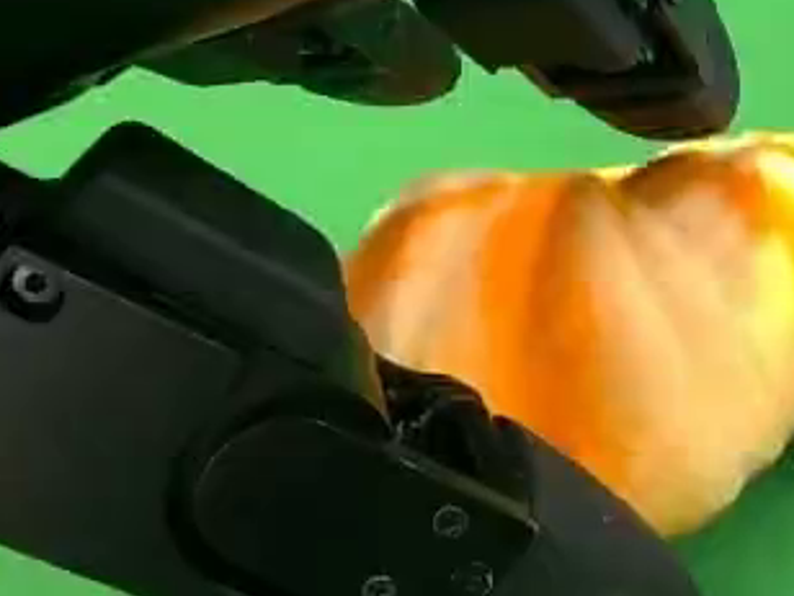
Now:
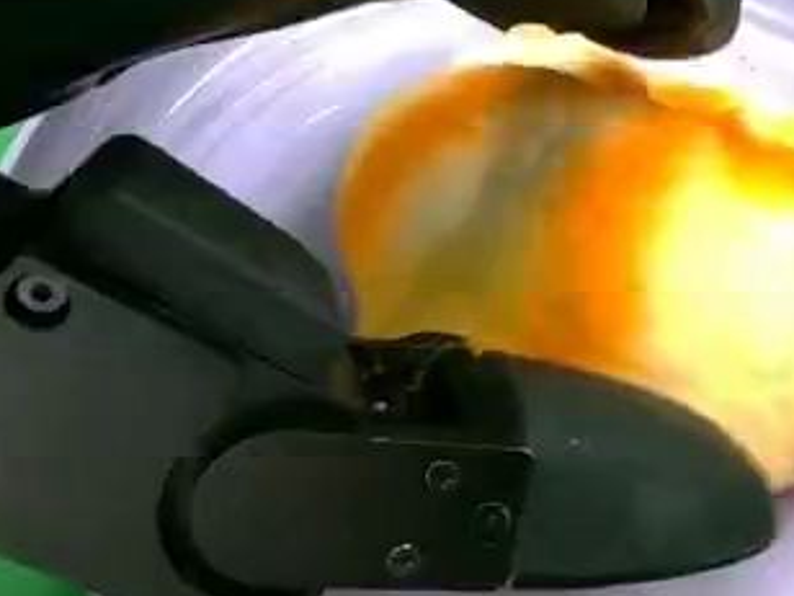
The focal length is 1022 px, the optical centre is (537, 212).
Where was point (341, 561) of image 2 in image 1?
on the gripper
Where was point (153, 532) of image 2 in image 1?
on the gripper
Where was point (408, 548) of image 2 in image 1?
on the gripper
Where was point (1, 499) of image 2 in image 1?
on the gripper
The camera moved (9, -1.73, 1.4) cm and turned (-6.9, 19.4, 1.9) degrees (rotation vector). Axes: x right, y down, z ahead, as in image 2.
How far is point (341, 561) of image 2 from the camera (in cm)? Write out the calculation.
In image 1: it moves with the camera, so can't triangulate
Depth ≈ 9.0 cm
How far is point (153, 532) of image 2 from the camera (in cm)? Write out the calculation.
In image 1: it moves with the camera, so can't triangulate
Depth ≈ 8.4 cm
